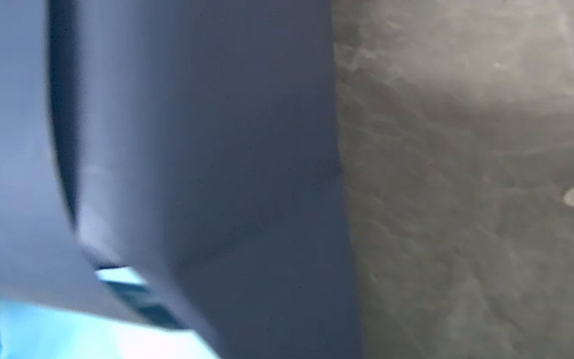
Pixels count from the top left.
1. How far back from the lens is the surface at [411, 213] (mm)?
115 millimetres
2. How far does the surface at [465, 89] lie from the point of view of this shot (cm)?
10.8 centimetres
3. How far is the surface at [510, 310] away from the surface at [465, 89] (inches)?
2.0 inches
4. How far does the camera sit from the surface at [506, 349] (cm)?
11.0 centimetres
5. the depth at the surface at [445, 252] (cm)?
11.3 centimetres
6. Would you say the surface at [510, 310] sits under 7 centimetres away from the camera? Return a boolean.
false
